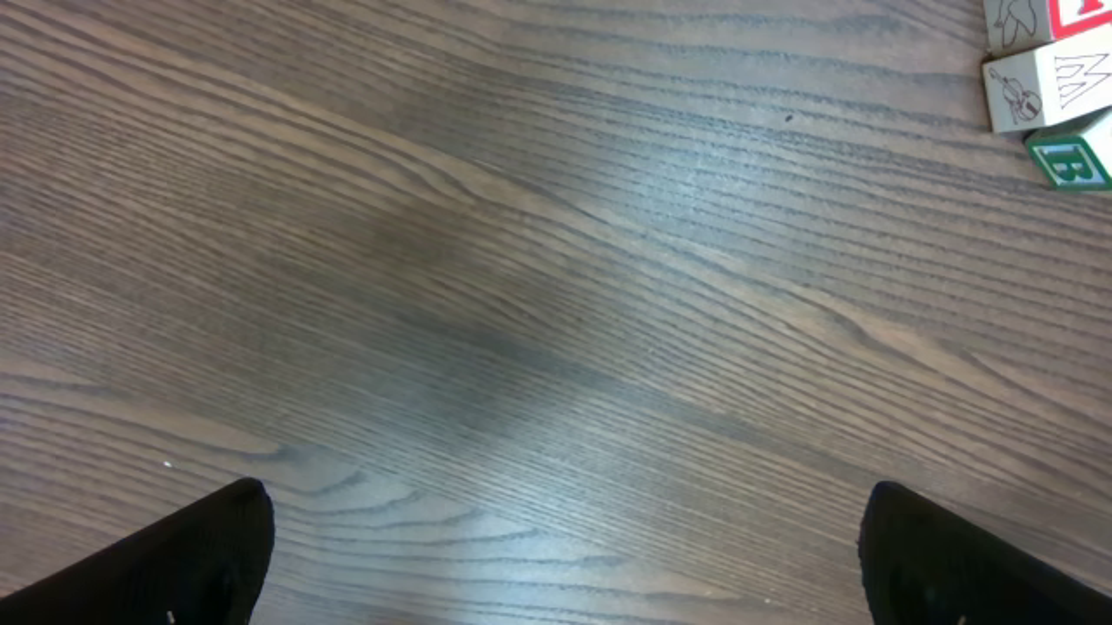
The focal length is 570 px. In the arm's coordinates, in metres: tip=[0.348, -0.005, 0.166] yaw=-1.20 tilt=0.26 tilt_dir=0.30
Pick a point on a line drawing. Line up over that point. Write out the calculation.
Line drawing: pixel (1025, 103)
Spot straight below the gripper: (549, 313)
Gap right in the image ~ 0.192 m
Gap up in the image ~ 0.094 m
Image right, in the arm's axes = (cos(yaw), sin(yaw)) = (cos(-1.20), sin(-1.20)) = (0.362, -0.932)
Image up, in the arm's axes = (-sin(yaw), cos(yaw)) = (0.932, 0.362)
Move = gap right * image right + gap up * image up = 0.192 * (0.362, -0.932) + 0.094 * (0.932, 0.362) = (0.157, -0.145) m
Target = tip + move = (0.348, -0.005) + (0.157, -0.145) = (0.505, -0.150) m
Distance to move = sqrt(0.157**2 + (-0.145)**2) = 0.214 m
Lined up to begin with (within 0.02 m)? 0.214 >= 0.02, so no
